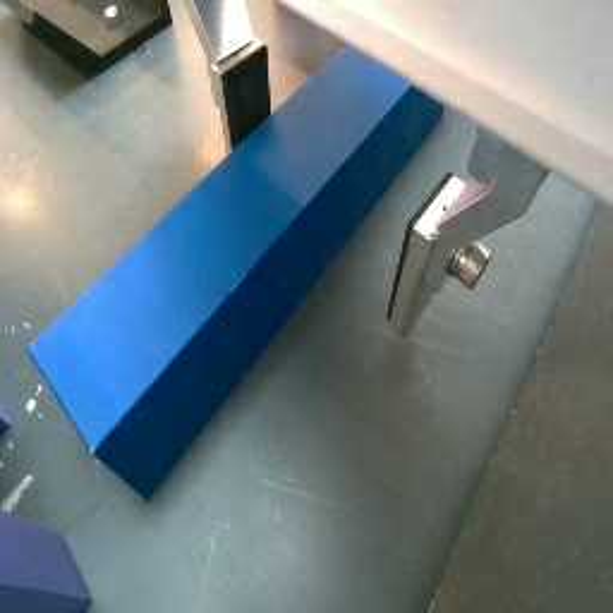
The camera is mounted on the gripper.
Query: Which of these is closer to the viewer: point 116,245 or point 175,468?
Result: point 175,468
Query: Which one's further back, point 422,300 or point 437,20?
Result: point 422,300
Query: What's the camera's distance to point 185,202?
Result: 132 millimeters
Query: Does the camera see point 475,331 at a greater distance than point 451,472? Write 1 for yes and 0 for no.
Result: 1
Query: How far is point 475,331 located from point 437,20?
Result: 102 millimeters
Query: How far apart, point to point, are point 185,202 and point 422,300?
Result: 86 millimeters
